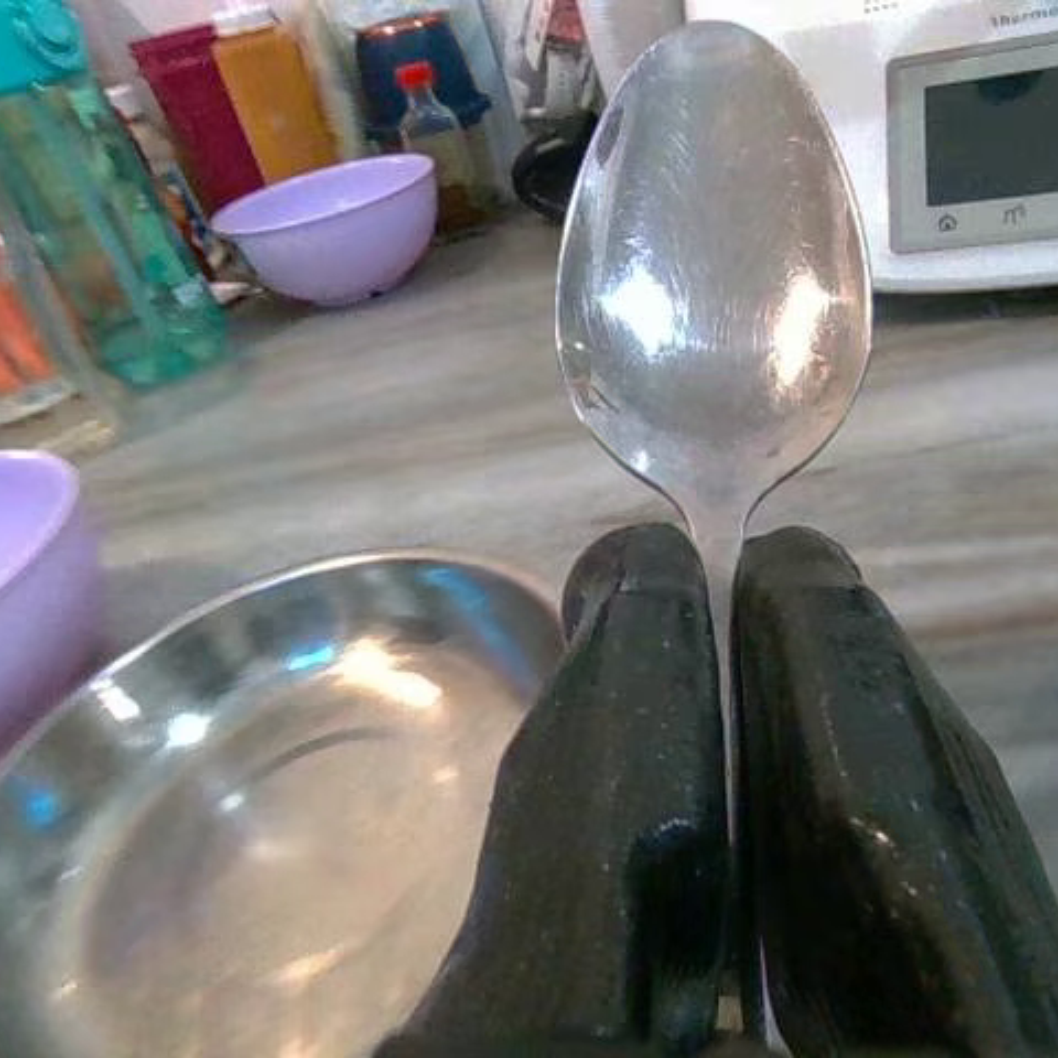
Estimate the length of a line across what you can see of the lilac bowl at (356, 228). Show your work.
True size ≈ 11.1 cm
Endpoints: (253, 263), (434, 202)
Size in the image = √((434 − 253)² + (263 − 202)²) = 191 px
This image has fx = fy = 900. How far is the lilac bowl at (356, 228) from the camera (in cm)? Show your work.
Depth = focal length × true size ÷ size in the image = 900 × 11.1 ÷ 191 = 52.3 cm
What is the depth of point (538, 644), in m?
0.233
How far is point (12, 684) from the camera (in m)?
0.232
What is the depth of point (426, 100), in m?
0.576
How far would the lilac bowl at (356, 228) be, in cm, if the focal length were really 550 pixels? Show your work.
Depth = focal length × true size ÷ size in the image = 550 × 11.1 ÷ 191 = 32.0 cm
